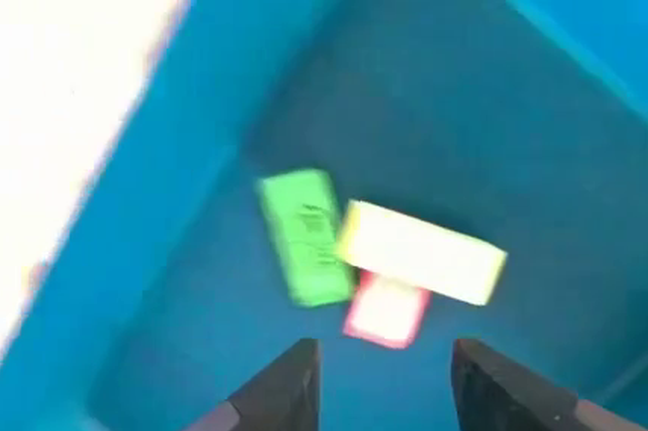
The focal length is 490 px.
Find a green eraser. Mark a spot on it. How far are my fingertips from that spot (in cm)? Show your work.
Where the fingertips would meet: pixel (392, 357), depth ≈ 10.9 cm
Green eraser: pixel (300, 210), depth ≈ 16.6 cm
Forward = object depth − fingertip depth = 16.6 − 10.9 = 5.7 cm
Right of the fingertips ≈ -2.6 cm
Down from the fingertips ≈ -4.0 cm
Distance = √(forward² + right² + down²) = √(5.7² + (-2.6)² + (-4.0)²) = 7.4 cm
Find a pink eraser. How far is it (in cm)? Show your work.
Position in the image: (388, 307)
Opposite edges: (353, 302), (420, 323)
Apparent size = √((420 − 353)² + (323 − 302)²) = 70 px
Physical size ≈ 2.5 cm
Distance from the camera = focal length × physical size / apparent size = 490 × 2.5 / 70 = 17.5 cm
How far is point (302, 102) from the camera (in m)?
0.16
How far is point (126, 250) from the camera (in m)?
0.16
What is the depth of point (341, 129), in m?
0.16
